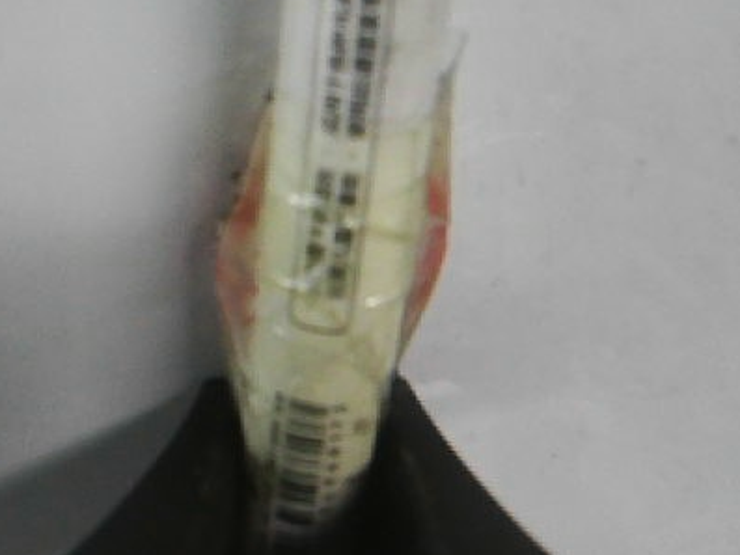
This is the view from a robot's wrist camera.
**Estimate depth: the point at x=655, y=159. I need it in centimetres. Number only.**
13

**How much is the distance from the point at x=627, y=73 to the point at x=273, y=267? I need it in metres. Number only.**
0.06

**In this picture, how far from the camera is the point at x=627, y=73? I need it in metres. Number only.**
0.12

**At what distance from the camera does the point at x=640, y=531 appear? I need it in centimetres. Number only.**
17

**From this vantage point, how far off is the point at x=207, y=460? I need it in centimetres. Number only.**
9

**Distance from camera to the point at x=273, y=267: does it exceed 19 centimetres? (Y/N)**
N

